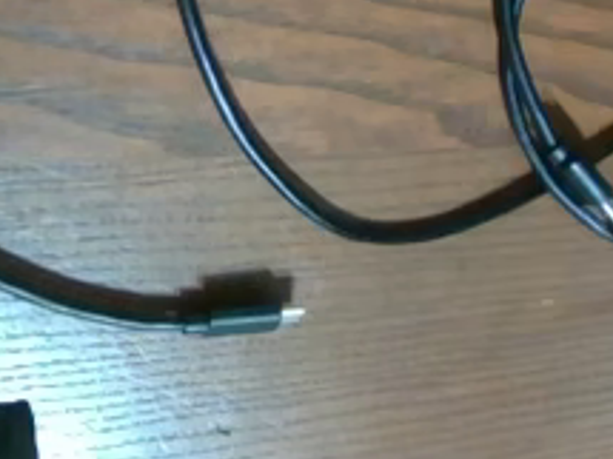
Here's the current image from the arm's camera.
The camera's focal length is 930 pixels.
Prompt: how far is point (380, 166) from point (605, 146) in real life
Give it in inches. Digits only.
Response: 3.2

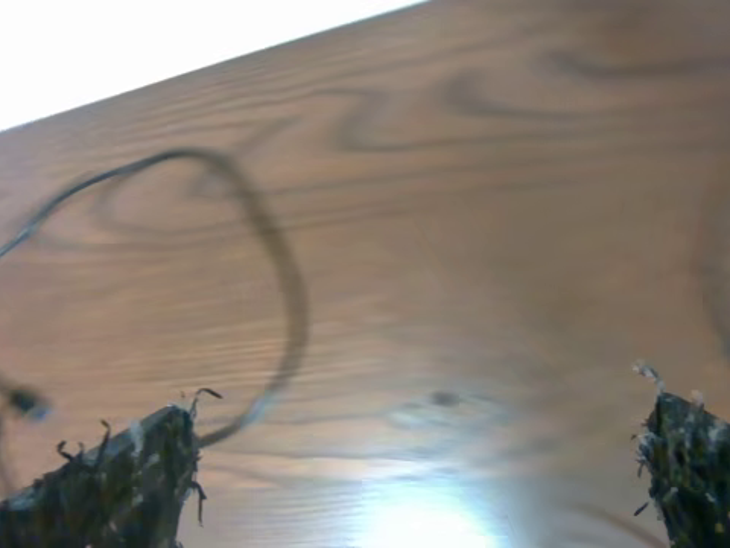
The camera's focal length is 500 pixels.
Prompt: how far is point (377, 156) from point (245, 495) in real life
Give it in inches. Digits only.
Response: 11.2

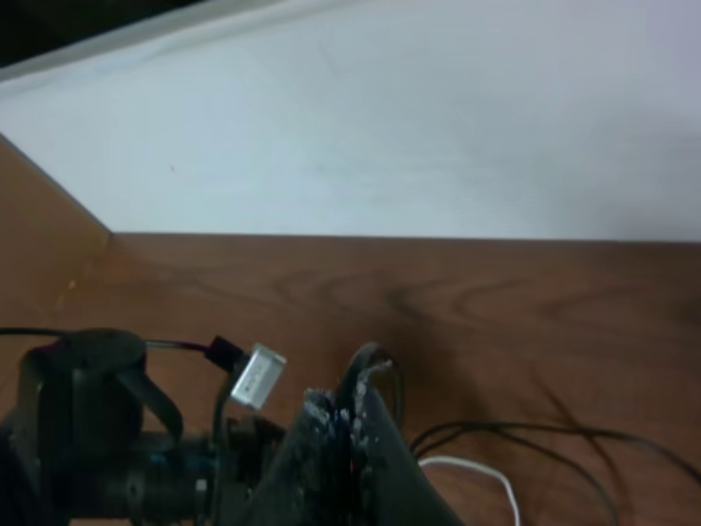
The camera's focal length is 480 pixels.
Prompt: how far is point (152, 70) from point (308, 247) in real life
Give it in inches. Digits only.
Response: 13.6

